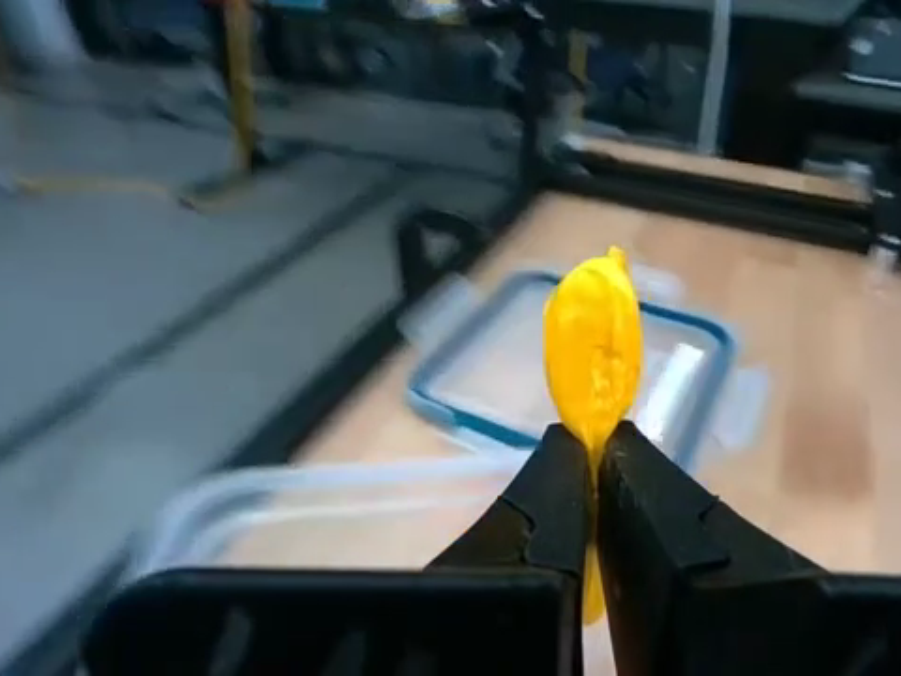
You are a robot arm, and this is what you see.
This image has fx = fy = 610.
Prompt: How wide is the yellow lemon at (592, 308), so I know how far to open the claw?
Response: 15 millimetres

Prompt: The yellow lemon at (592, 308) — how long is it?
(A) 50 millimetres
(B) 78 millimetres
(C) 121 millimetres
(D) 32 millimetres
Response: D

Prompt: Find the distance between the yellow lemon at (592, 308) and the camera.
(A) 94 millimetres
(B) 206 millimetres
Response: A

